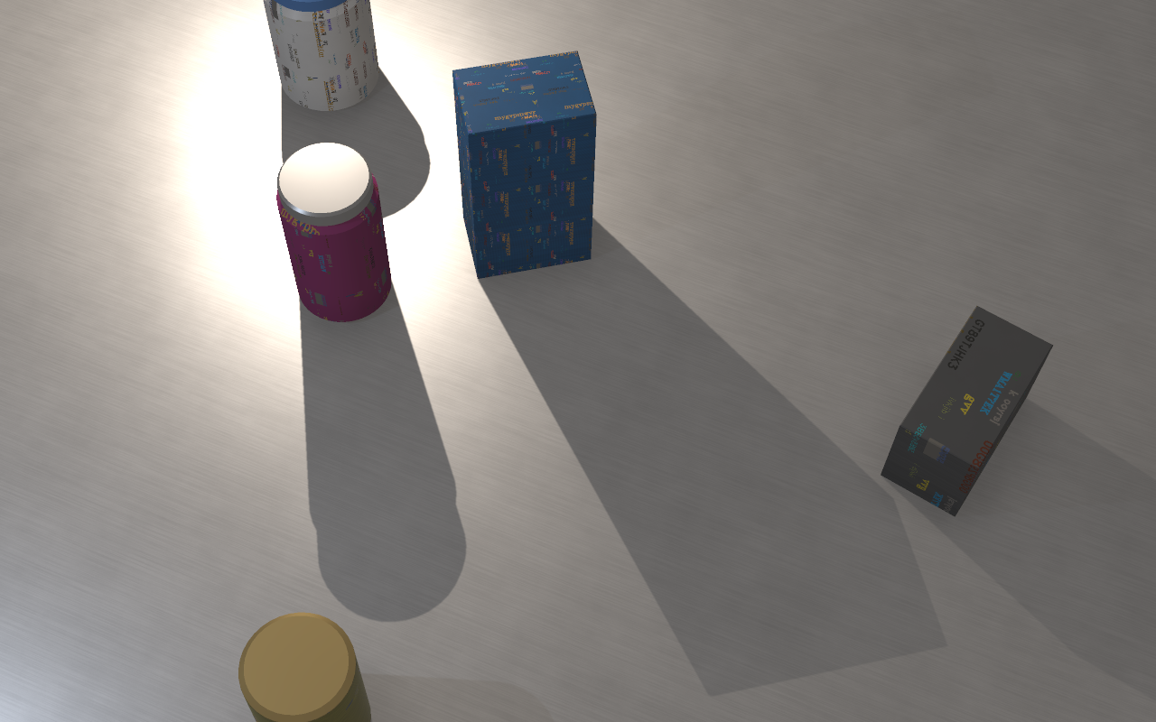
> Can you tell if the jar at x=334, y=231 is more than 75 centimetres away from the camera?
Yes
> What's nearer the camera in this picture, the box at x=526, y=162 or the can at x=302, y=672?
The can
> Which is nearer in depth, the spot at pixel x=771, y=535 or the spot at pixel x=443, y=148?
The spot at pixel x=771, y=535
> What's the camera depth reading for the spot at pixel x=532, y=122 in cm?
About 113.3 centimetres
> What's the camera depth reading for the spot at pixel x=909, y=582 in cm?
About 114.7 centimetres
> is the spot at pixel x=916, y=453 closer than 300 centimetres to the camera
Yes
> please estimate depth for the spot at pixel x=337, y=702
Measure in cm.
About 98.2 centimetres
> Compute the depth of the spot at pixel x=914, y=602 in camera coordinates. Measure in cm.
About 113.9 centimetres
